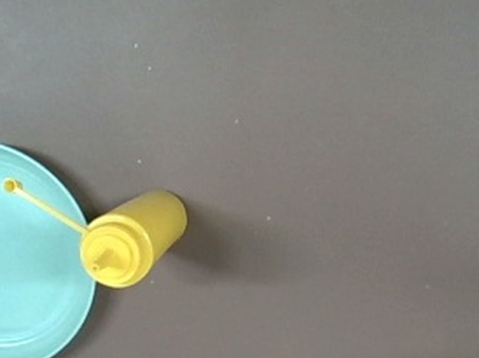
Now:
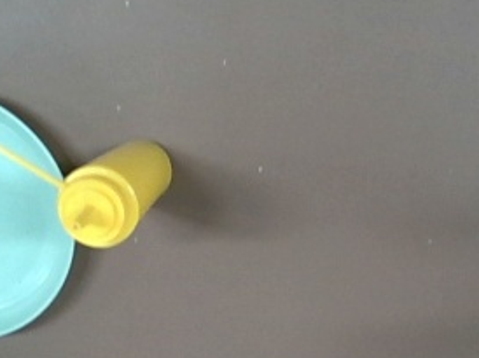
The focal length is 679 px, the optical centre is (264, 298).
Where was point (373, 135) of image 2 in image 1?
[373, 188]
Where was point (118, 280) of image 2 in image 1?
[135, 319]
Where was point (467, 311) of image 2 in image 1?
[464, 354]
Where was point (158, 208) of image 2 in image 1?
[173, 253]
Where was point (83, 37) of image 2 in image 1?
[109, 98]
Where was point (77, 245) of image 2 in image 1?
[98, 286]
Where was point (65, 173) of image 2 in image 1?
[88, 220]
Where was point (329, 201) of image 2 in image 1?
[332, 249]
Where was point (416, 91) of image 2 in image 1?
[413, 148]
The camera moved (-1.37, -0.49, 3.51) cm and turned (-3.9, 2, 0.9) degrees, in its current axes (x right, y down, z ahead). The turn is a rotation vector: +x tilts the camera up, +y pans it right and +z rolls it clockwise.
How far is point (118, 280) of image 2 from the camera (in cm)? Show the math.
Same point in image 1: (135, 319)
Lens distortion: small
Corrected for the turn = (135, 319) rotated by (3.9, -2, -0.9) degrees = (110, 275)
Shift in x = 110 - 118 = -8 px, too small to triangulate
Estimated depth ≈ 55.0 cm
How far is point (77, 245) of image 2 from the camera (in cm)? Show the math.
Same point in image 1: (98, 286)
Lens distortion: small
Corrected for the turn = (98, 286) rotated by (3.9, -2, -0.9) degrees = (71, 242)
Shift in x = 71 - 77 = -6 px, too small to triangulate
Estimated depth ≈ 54.1 cm
